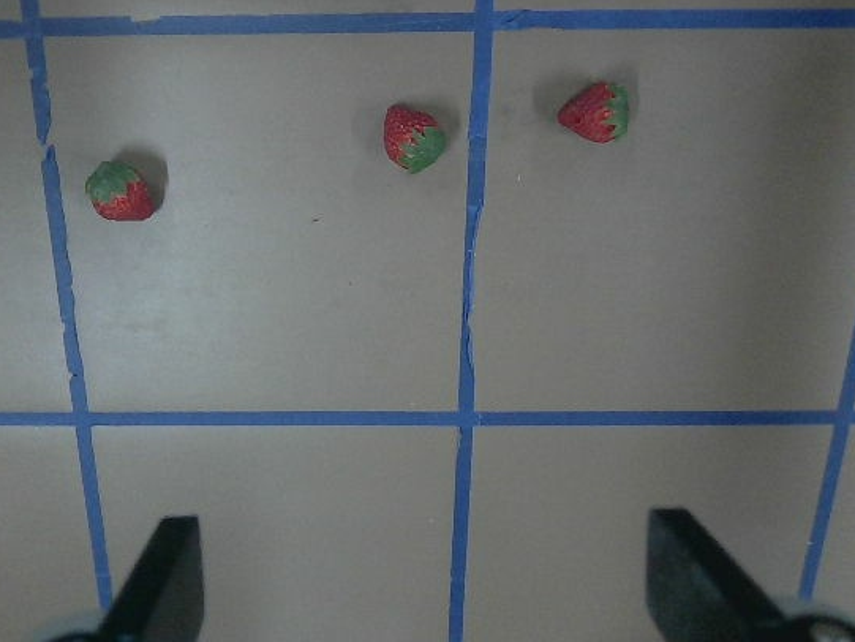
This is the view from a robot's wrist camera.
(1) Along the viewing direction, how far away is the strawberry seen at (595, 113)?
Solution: 382 mm or so.
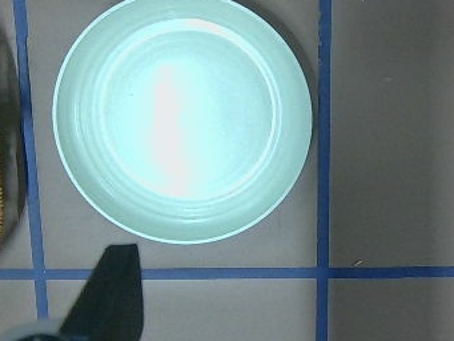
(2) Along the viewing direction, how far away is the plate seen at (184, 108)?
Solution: 494 mm or so.
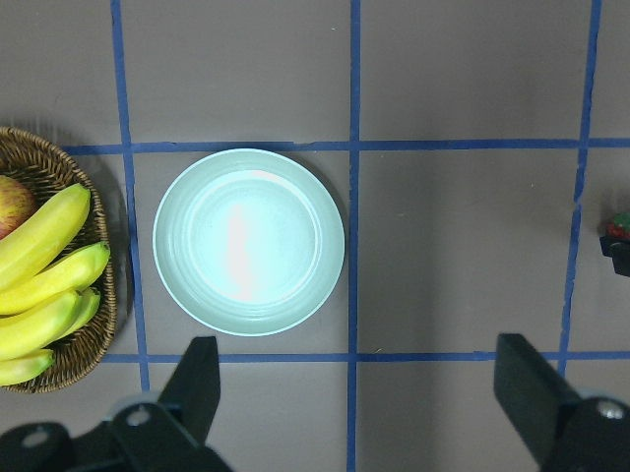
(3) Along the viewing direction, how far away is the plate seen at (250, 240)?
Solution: 495 mm or so.
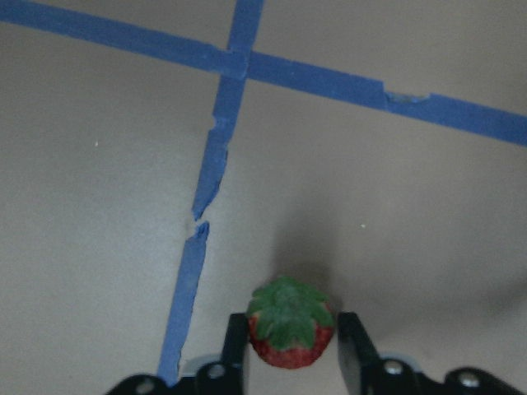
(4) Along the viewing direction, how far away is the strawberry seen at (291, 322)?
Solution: 137 mm or so.
